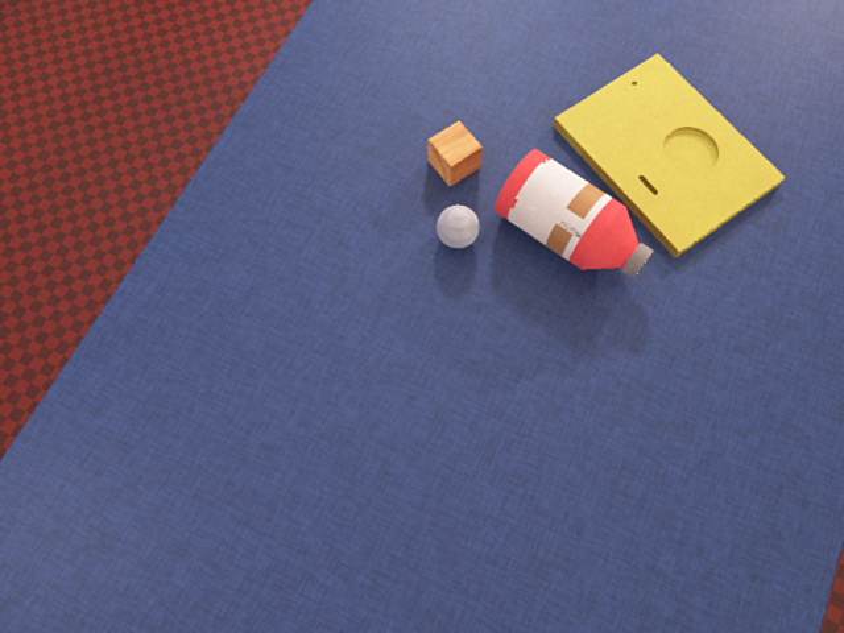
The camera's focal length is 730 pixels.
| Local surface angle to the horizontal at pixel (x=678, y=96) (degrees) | 0 |
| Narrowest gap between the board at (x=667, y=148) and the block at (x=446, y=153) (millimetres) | 91 |
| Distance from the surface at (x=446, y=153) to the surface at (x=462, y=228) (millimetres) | 80 |
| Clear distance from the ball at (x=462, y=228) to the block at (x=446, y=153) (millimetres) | 35 |
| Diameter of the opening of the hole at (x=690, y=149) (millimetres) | 54 |
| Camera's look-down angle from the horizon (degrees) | 69 |
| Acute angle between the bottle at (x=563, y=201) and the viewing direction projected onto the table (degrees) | 51 |
